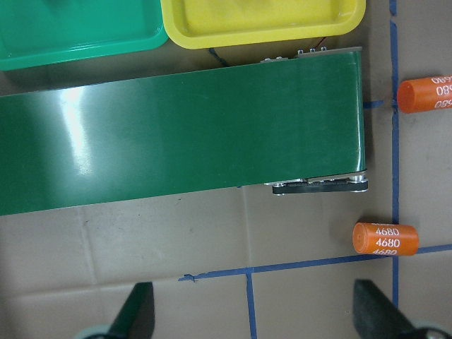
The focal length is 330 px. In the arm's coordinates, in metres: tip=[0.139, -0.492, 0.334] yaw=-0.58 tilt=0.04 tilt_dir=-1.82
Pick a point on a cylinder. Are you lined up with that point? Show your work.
Cylinder: at (382, 239)
Going straight down, the gripper lands at: (234, 187)
Offset right in the picture ≈ 0.218 m
Offset up in the picture ≈ -0.092 m
Picture right, in the arm's axes = (cos(yaw), sin(yaw)) = (cos(-0.58), sin(-0.58)) = (0.836, -0.548)
Picture up, in the arm's axes = (-sin(yaw), cos(yaw)) = (0.548, 0.836)
Move = offset right × picture right + offset up × picture up = 0.218 × (0.836, -0.548) + (-0.092) × (0.548, 0.836) = (0.132, -0.196) m
Goal = tip + move = (0.139, -0.492) + (0.132, -0.196) = (0.271, -0.688) m
Length of the move = √(0.132² + (-0.196)²) = 0.236 m
Lined up (within 0.02 m)? 0.236 ≥ 0.02, so no
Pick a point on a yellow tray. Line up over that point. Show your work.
Yellow tray: at (196, 24)
Going straight down, the gripper lands at: (234, 187)
Offset right in the picture ≈ -0.048 m
Offset up in the picture ≈ 0.219 m
Picture right, in the arm's axes = (cos(yaw), sin(yaw)) = (cos(-0.58), sin(-0.58)) = (0.836, -0.548)
Picture up, in the arm's axes = (-sin(yaw), cos(yaw)) = (0.548, 0.836)
Move = offset right × picture right + offset up × picture up = -0.048 × (0.836, -0.548) + 0.219 × (0.548, 0.836) = (0.080, 0.209) m
Goal = tip + move = (0.139, -0.492) + (0.080, 0.209) = (0.219, -0.283) m
Length of the move = √(0.080² + 0.209²) = 0.224 m
Already lined up (within 0.02 m)? 0.224 ≥ 0.02, so no
